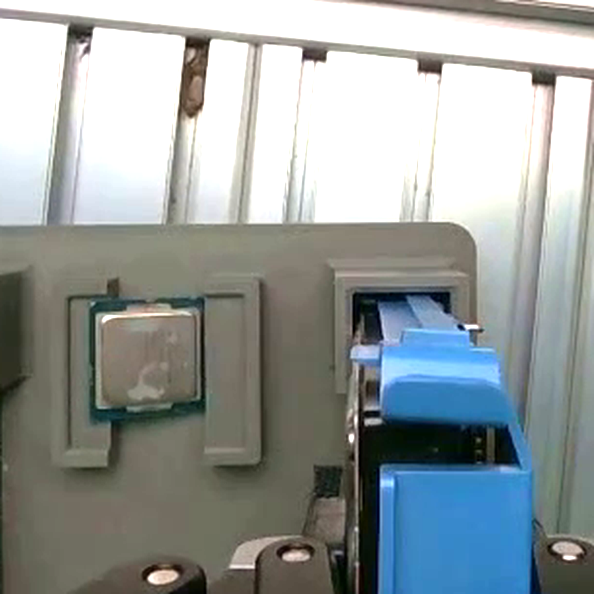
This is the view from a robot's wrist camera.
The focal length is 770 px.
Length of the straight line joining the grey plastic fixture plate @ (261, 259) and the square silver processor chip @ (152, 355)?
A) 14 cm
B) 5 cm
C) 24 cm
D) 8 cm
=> B) 5 cm
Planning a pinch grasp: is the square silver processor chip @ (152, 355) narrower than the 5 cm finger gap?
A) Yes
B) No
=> A) Yes
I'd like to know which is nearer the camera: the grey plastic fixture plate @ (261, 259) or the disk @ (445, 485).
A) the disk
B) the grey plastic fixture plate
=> A) the disk
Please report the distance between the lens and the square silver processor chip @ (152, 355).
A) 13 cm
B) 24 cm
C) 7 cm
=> B) 24 cm
